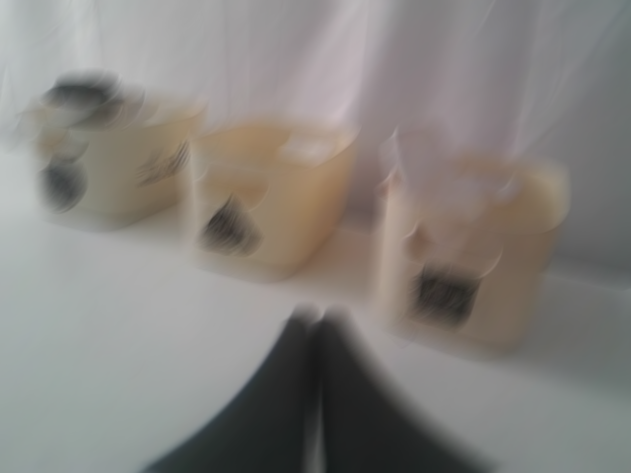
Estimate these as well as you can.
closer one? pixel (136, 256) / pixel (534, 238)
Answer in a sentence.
Of pixel (136, 256) and pixel (534, 238), the camera is closer to pixel (534, 238).
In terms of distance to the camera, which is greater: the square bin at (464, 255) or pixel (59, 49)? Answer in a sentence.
For the square bin at (464, 255) versus pixel (59, 49), the deeper object is pixel (59, 49).
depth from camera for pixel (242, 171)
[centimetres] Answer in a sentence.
The z-distance from the camera to pixel (242, 171) is 53.9 cm.
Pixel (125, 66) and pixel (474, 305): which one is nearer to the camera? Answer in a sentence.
Of pixel (125, 66) and pixel (474, 305), the lower depth value goes to pixel (474, 305).
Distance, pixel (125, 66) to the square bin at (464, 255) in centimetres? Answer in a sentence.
A straight line from pixel (125, 66) to the square bin at (464, 255) would be 78.1 cm long.
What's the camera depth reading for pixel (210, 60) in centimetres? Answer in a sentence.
Relative to the camera, pixel (210, 60) sits at a depth of 88.7 cm.
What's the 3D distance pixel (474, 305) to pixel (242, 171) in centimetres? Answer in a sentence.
The straight-line distance between pixel (474, 305) and pixel (242, 171) is 28.0 cm.
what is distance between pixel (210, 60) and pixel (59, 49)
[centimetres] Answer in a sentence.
distance from pixel (210, 60) to pixel (59, 49) is roughly 35.7 cm
